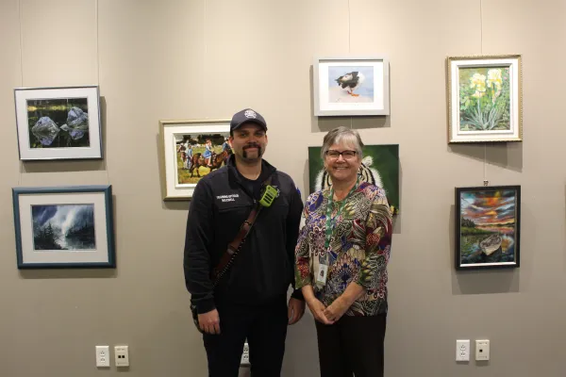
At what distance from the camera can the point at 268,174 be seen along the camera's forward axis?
1.48 m

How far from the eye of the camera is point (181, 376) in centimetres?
189

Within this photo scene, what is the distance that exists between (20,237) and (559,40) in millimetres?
3058

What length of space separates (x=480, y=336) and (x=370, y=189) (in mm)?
1220

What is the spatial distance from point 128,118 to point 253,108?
2.19 feet

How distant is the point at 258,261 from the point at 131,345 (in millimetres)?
1042

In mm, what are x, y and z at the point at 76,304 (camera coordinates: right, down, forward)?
(-1135, 642, 1882)

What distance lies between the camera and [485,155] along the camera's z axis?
5.93ft

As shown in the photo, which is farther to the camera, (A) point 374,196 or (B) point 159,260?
(B) point 159,260

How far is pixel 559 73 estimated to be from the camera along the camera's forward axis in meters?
1.79

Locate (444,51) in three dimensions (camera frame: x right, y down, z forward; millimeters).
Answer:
(847, -718, 1788)

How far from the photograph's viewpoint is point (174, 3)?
1798 mm

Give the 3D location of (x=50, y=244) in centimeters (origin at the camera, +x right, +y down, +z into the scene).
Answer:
(-127, 31, 187)

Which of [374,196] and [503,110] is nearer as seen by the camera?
[374,196]

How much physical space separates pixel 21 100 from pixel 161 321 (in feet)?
4.60

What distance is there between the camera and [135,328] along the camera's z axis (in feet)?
6.17

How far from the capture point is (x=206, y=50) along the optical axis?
180 centimetres

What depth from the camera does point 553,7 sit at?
1.78 m

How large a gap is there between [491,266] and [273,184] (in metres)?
1.28

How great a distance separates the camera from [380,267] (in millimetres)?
1239
